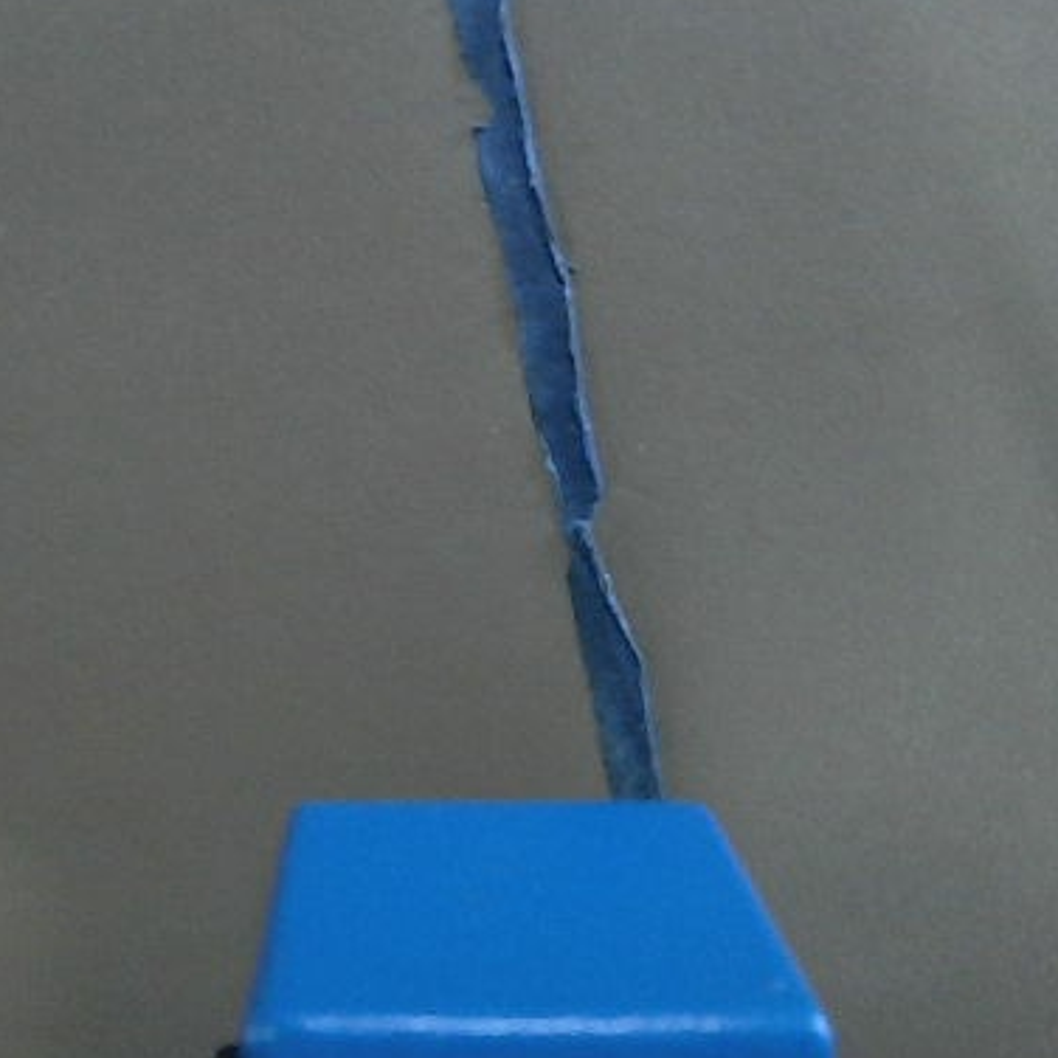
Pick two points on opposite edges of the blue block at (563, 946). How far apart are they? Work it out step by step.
Physical size ≈ 4.2 cm
Edge pixels: (265, 946), (783, 946)
Size in the image = 783 − 265 = 518 px
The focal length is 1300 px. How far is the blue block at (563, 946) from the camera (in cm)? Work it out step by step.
Distance = focal length × physical size ÷ size in the image = 1300 × 4.2 ÷ 518 = 10.5 cm
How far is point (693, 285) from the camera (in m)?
0.180
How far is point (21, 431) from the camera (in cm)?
19.2
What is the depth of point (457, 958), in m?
0.103
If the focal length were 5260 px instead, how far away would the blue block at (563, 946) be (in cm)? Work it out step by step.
Distance = focal length × physical size ÷ size in the image = 5260 × 4.2 ÷ 518 = 42.6 cm
